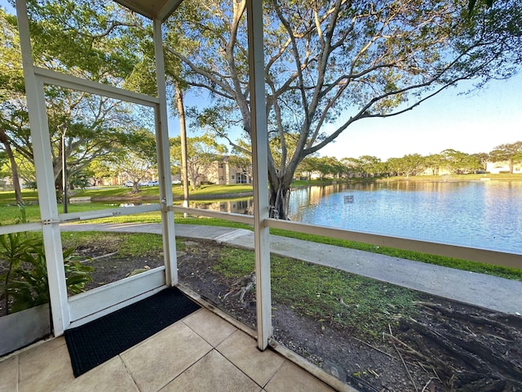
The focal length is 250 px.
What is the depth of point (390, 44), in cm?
113.2
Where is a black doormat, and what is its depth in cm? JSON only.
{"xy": [125, 328], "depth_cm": 160.3}
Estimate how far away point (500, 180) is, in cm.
94.1
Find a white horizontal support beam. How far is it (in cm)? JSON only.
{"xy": [404, 243], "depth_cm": 102.0}
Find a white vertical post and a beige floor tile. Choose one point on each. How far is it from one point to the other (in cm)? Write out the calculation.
White vertical post: at (164, 163), depth ≈ 201.5 cm
Beige floor tile: at (250, 357), depth ≈ 137.9 cm
Offset across the image ≈ 137.7 cm
Depth offset = 201.5 - 137.9 = 63.6 cm
Total distance = √(offset across the image² + depth offset²) = √(137.7² + 63.6²) = 151.7 cm
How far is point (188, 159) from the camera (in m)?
2.207
